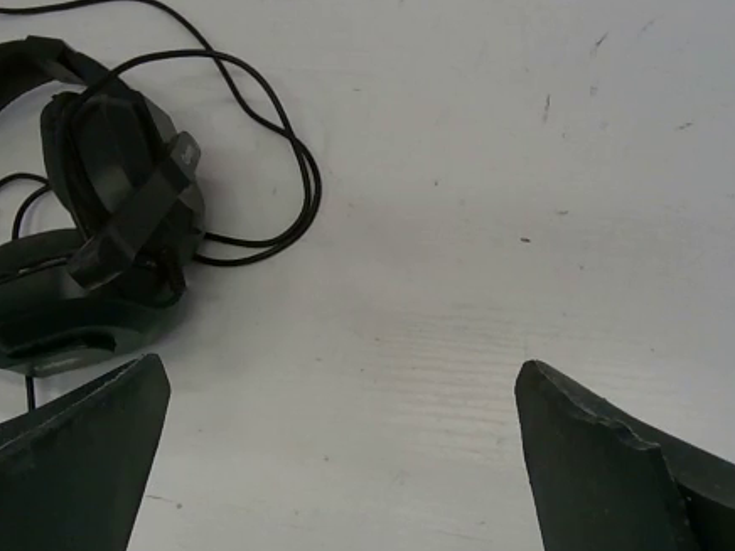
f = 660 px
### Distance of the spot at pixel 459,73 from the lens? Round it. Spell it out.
thirty-four centimetres

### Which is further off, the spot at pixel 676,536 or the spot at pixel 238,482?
the spot at pixel 238,482

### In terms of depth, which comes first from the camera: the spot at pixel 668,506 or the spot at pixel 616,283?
the spot at pixel 668,506

